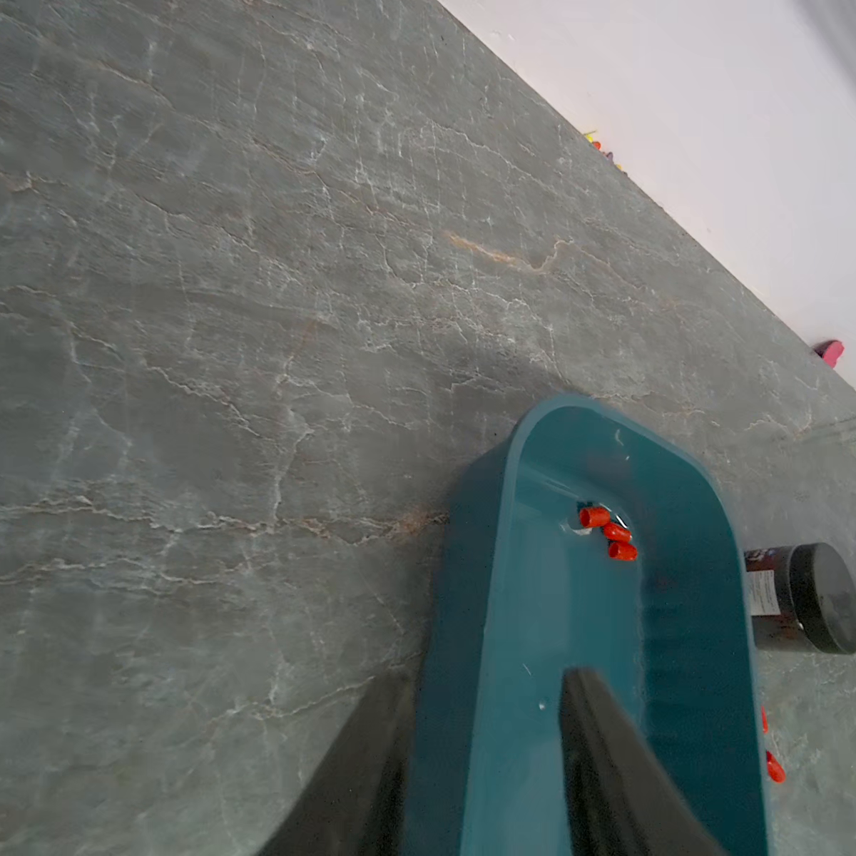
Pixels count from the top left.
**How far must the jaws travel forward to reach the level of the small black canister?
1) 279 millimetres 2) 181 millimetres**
2

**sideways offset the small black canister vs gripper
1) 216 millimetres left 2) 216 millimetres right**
2

